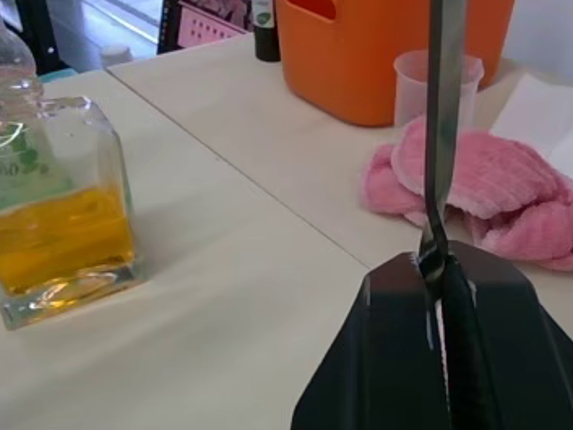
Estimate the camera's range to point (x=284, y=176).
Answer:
around 53.3 centimetres
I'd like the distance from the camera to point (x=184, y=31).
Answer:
around 110.9 centimetres
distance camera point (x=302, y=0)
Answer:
around 57.8 centimetres
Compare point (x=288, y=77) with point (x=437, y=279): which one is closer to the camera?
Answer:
point (x=437, y=279)
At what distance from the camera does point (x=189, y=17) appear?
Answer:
around 109.0 centimetres
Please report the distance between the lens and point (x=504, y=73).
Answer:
around 70.2 centimetres
